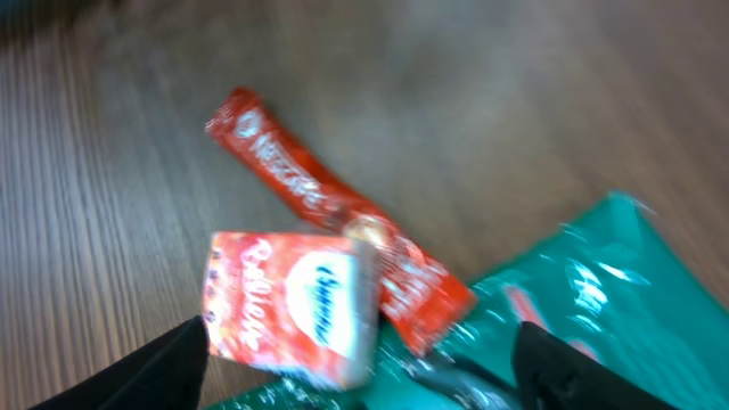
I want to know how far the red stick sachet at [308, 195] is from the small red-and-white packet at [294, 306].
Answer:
50 mm.
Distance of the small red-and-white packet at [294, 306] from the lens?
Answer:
136 mm.
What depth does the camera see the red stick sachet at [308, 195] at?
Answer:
164 mm.
